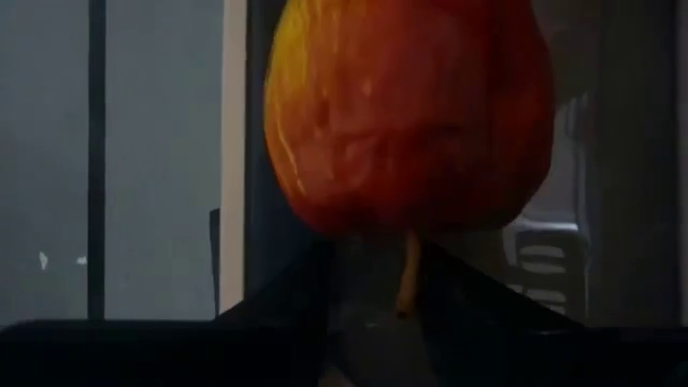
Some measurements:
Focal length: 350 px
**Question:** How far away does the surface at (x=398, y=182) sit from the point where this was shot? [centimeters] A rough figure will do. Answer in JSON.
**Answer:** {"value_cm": 7}

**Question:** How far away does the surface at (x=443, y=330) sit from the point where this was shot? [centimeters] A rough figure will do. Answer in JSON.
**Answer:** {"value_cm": 8}

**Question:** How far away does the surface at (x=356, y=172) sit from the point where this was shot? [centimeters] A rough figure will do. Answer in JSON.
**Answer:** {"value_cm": 7}

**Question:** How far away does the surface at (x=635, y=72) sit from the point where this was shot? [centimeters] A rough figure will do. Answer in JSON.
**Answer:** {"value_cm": 11}

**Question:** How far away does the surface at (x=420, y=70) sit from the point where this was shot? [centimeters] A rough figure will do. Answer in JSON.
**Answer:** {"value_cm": 6}

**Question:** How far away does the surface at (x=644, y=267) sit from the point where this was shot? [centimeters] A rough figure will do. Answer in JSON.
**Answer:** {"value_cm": 11}

